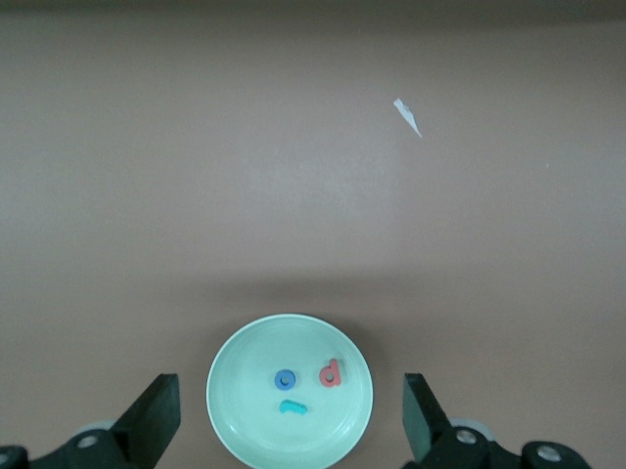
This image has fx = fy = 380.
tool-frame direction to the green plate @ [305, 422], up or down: down
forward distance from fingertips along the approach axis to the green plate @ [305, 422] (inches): 11.4
